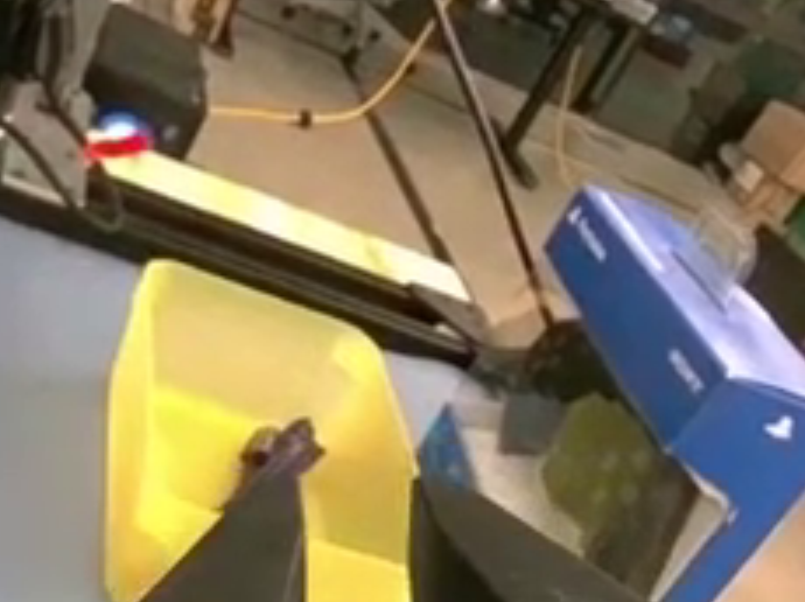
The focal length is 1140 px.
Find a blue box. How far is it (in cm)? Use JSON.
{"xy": [736, 404], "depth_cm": 40.7}
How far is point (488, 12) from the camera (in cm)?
407.2
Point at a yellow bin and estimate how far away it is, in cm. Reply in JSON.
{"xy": [236, 365], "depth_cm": 56.9}
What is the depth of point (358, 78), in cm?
414.2
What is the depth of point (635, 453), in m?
0.452
